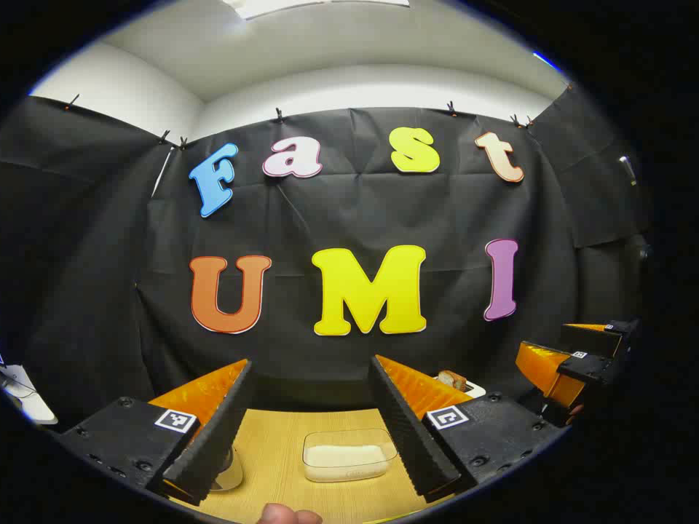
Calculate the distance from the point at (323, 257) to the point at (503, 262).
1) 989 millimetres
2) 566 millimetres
2

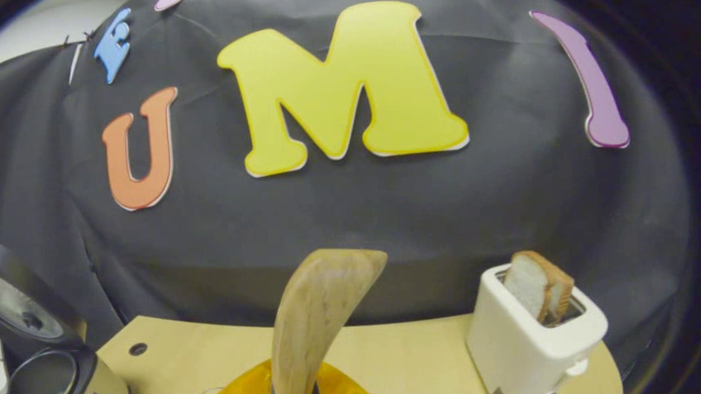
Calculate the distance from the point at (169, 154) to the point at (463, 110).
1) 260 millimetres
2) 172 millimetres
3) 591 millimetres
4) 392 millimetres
3

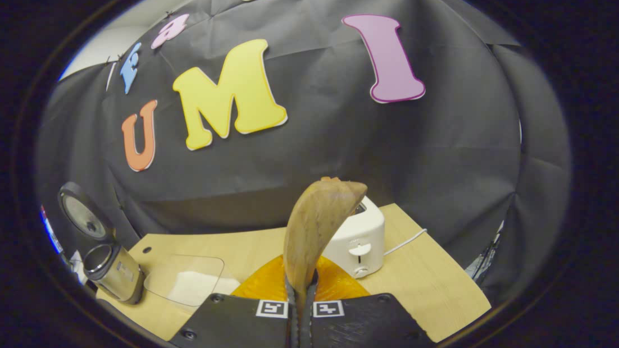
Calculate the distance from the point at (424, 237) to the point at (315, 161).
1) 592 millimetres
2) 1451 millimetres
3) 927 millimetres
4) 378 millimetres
4

